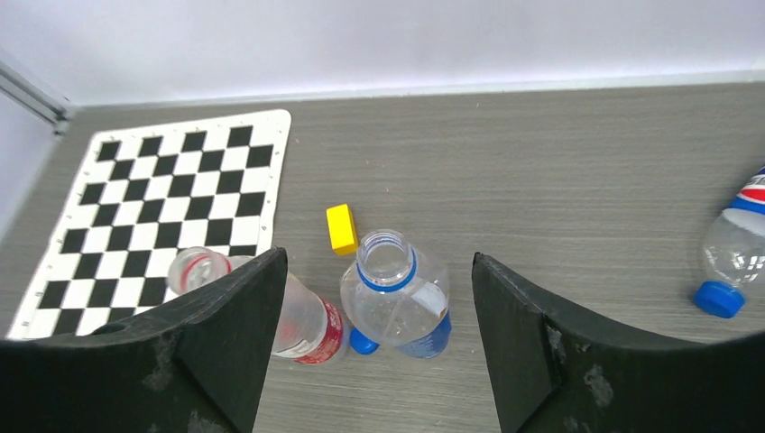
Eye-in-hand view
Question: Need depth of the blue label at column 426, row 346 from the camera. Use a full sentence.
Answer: The blue label at column 426, row 346 is at a depth of 281 millimetres.

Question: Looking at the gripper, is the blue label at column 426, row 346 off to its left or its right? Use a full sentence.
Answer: In the photo, the blue label at column 426, row 346 is found to the right of the gripper.

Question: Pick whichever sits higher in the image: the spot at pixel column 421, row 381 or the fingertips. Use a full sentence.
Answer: The fingertips are higher in the image.

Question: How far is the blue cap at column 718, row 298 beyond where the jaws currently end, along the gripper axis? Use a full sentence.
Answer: The approach-axis offset between the TCP and the blue cap at column 718, row 298 is 75 millimetres.

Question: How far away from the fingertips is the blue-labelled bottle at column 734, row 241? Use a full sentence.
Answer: The distance from the fingertips to the blue-labelled bottle at column 734, row 241 is 394 millimetres.

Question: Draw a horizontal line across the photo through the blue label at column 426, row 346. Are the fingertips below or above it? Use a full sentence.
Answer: In the photo, the fingertips are above the blue label at column 426, row 346.

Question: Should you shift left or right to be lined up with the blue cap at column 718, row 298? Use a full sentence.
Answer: The lateral correction needed for the blue cap at column 718, row 298 is to the right.

